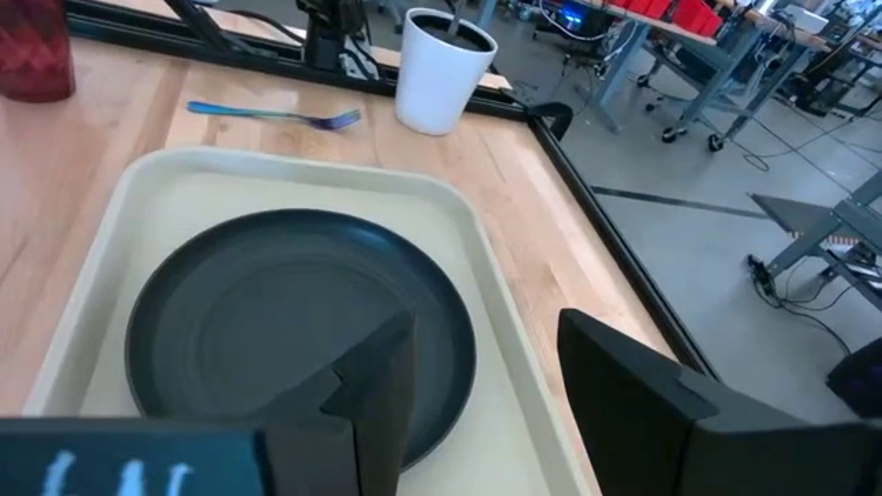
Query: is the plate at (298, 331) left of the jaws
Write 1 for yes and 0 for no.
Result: 1
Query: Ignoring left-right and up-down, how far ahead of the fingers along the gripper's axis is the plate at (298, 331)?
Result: 0.214 meters.
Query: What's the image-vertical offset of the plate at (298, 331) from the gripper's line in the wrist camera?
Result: Down by 0.130 meters.
